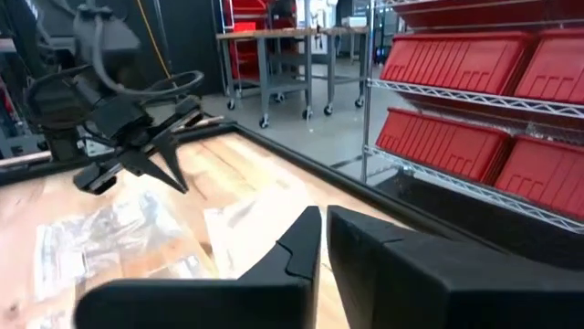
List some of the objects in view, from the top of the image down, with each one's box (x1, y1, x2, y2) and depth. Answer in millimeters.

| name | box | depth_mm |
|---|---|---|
| red plastic bin | [234, 21, 256, 32] | 3774 |
| workbench with wheels | [216, 27, 367, 128] | 3699 |
| red plastic bin | [515, 28, 584, 104] | 853 |
| red plastic bin | [381, 32, 533, 94] | 1010 |
| metal wire shelf | [368, 79, 584, 119] | 804 |
| red plastic bin | [376, 109, 511, 185] | 1120 |
| workbench with wheels | [0, 121, 474, 329] | 488 |
| red plastic bin | [495, 136, 584, 221] | 943 |
| metal wire shelf | [364, 145, 584, 234] | 1024 |
| clear plastic bag | [204, 184, 315, 279] | 376 |
| clear plastic bag | [35, 192, 185, 301] | 360 |

